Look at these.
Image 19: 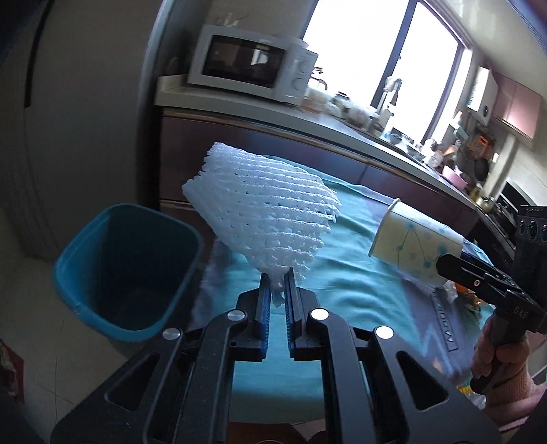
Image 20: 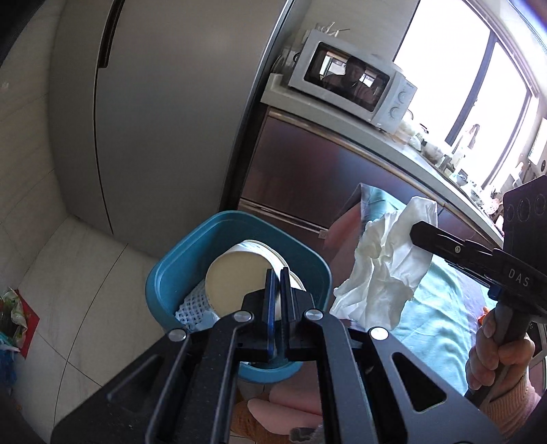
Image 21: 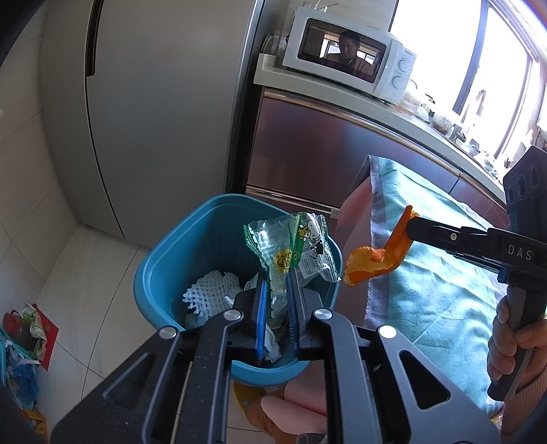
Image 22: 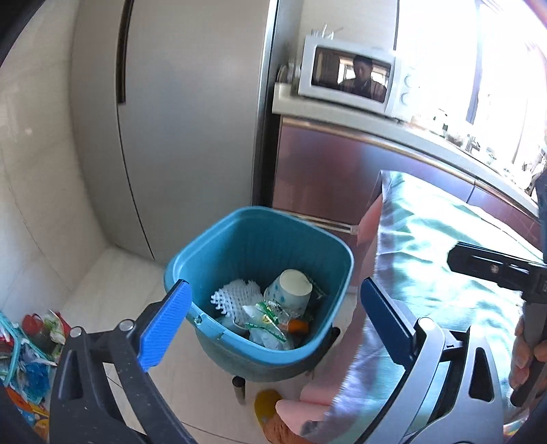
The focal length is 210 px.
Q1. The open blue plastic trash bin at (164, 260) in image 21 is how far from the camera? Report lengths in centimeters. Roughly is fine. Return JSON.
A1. {"value_cm": 21}

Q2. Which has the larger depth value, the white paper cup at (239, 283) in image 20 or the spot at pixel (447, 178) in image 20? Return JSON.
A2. {"value": "spot at pixel (447, 178) in image 20"}

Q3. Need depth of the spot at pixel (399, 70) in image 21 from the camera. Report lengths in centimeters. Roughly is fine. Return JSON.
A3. {"value_cm": 50}

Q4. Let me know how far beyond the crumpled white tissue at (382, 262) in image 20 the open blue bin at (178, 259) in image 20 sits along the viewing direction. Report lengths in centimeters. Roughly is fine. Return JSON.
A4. {"value_cm": 9}

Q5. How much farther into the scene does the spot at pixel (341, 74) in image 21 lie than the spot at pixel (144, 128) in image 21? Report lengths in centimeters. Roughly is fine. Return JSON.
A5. {"value_cm": 10}

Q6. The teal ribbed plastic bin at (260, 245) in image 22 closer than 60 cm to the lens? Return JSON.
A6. {"value": true}

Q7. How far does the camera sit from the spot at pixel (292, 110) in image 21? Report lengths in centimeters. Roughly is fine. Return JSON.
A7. {"value_cm": 50}

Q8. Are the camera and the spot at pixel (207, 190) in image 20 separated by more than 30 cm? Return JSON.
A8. {"value": true}

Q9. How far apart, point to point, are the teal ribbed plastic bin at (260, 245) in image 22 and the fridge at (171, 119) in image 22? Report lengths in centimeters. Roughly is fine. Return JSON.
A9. {"value_cm": 48}

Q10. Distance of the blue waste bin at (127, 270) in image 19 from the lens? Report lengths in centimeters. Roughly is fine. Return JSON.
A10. {"value_cm": 33}

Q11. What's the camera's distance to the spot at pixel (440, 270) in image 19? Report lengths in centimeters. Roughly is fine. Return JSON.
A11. {"value_cm": 12}

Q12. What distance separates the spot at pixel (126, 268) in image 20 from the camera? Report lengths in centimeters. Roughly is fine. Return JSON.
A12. {"value_cm": 77}

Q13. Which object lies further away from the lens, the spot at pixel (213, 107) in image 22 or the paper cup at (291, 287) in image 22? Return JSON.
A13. {"value": "spot at pixel (213, 107) in image 22"}

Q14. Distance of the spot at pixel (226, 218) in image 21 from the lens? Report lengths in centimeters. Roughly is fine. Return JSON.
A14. {"value_cm": 29}

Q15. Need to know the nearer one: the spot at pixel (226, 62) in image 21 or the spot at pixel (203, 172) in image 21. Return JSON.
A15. {"value": "spot at pixel (226, 62) in image 21"}

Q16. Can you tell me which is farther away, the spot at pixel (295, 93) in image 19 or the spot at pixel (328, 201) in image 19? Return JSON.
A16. {"value": "spot at pixel (295, 93) in image 19"}

